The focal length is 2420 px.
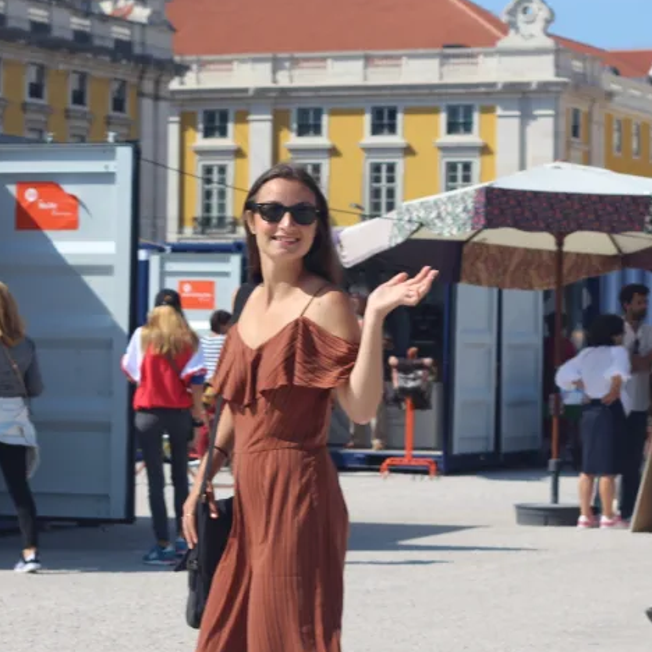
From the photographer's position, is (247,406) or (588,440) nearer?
(247,406)

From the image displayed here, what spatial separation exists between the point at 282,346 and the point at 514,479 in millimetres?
16723

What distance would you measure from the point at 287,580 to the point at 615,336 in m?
11.6

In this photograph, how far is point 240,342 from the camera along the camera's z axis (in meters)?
6.03

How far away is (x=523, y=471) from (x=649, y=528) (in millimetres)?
7536

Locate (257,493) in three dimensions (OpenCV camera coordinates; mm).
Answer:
(-167, 407, 5860)

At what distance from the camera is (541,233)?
19.3m

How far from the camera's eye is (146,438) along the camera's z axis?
45.6 ft

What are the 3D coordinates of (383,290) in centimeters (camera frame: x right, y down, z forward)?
(13, -8, 563)

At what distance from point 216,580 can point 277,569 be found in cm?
22

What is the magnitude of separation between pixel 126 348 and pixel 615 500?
4.92 meters

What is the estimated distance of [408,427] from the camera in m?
22.6

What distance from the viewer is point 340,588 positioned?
5.85 meters

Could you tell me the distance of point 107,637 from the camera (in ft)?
33.4

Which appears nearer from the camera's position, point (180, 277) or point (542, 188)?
point (542, 188)

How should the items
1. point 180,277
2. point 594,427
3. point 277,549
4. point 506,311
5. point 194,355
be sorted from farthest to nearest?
point 180,277
point 506,311
point 594,427
point 194,355
point 277,549

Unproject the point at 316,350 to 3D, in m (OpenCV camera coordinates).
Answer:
(-0.02, 0.06, 5.84)

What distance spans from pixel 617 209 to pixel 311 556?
37.0 ft

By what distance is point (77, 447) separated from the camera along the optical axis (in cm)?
1459

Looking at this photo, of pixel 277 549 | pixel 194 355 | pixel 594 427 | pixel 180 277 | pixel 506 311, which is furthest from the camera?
pixel 180 277

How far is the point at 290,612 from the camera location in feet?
18.9

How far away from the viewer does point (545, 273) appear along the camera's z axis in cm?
1959
